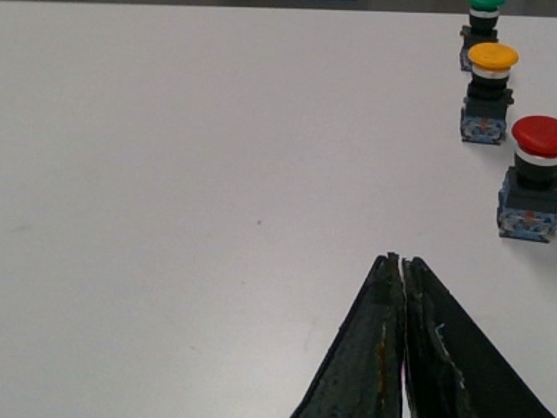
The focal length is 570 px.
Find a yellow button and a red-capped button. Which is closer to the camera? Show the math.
Yellow button: at (490, 56), depth ≈ 44.1 cm
Red-capped button: at (541, 135), depth ≈ 33.9 cm
Depths: 33.9 < 44.1
Closer: red-capped button
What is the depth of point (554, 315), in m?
0.323
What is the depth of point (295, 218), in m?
0.396
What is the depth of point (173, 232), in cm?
38.4
